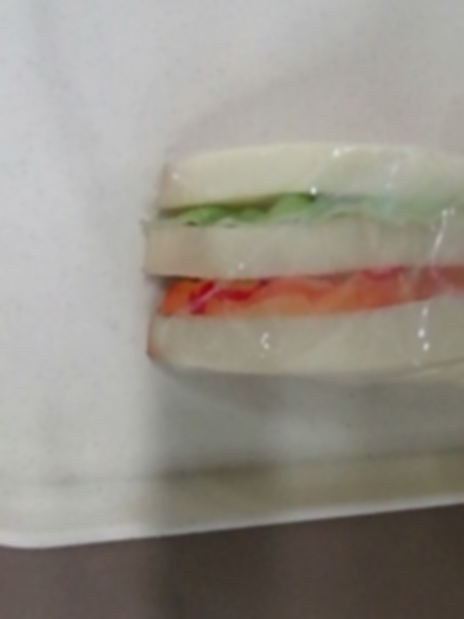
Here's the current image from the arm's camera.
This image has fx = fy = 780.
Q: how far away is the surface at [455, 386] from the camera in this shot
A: roughly 21.5 cm
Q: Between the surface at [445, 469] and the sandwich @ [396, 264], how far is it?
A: roughly 9.0 cm
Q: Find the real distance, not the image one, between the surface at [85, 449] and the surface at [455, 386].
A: roughly 9.9 cm
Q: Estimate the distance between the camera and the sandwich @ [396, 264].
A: roughly 14.4 cm
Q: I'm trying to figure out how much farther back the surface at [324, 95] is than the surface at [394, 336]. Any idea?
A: roughly 5.1 cm
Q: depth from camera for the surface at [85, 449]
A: roughly 19.4 cm
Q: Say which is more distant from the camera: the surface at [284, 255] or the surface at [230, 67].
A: the surface at [230, 67]
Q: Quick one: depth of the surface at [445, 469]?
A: roughly 21.3 cm
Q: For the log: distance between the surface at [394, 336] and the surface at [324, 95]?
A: roughly 7.9 cm
